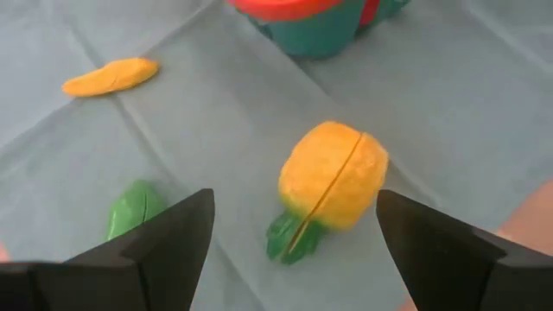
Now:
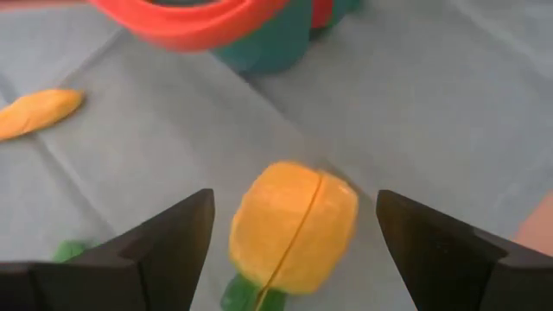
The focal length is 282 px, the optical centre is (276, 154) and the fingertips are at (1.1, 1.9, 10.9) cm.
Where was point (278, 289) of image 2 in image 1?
[318, 219]
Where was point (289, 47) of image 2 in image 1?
[339, 36]
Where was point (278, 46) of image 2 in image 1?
[332, 33]
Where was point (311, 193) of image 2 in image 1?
[352, 145]
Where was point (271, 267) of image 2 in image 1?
[316, 197]
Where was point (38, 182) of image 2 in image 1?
[115, 133]
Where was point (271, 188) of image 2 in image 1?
[319, 140]
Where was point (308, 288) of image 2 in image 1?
[343, 222]
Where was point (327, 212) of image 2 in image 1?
[364, 160]
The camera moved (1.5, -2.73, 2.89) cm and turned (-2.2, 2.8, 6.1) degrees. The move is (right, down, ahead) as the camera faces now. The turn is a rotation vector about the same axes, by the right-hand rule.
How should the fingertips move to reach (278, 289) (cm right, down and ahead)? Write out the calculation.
Same point in image 1: (318, 219)
Lens distortion: small
Corrected for the turn = (318, 219) rotated by (2.2, -2.8, -6.1) degrees = (310, 203)
Shift in y = 203 - 289 = -86 px
Pixels from centre = 203 - 154 = 49 px
Depth = (focal length · move down - pixels from centre · move ahead) / shift = (282 · (-2.73) - 49 · 2.89) / (-86) = (-769.86 - 141.61) / (-86) = -911.47 / (-86) = 10.6 cm
Right of the camera = (x - centre x) · depth / focal length = (278 - 276) · 10.6 / 282 = 0.1 cm
Down from the camera = (y - centre y) · depth / focal length = (289 - 154) · 10.6 / 282 = 5.1 cm
Offset = (right, down, depth) - fingertips = (0.1, 5.1, 10.6) - (1.1, 1.9, 10.9) = (-1.0, 3.2, -0.3) cm
Between the fingers? no
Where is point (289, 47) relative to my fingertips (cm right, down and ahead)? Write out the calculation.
Same point in image 1: (339, 36)
Lens distortion: small
Corrected for the turn = (339, 36) rotated by (2.2, -2.8, -6.1) degrees = (312, 19)
Shift in y = 19 - 47 = -28 px
Pixels from centre = 19 - 154 = -135 px
Depth = (focal length · move down - pixels from centre · move ahead) / shift = (282 · (-2.73) - (-135) · 2.89) / (-28) = (-769.86 - (-390.15)) / (-28) = -379.71 / (-28) = 13.6 cm
Right of the camera = (x - centre x) · depth / focal length = (289 - 276) · 13.6 / 282 = 0.6 cm
Down from the camera = (y - centre y) · depth / focal length = (47 - 154) · 13.6 / 282 = -5.2 cm
Offset = (right, down, depth) - fingertips = (0.6, -5.2, 13.6) - (1.1, 1.9, 10.9) = (-0.5, -7.1, 2.7) cm
Between the fingers? no
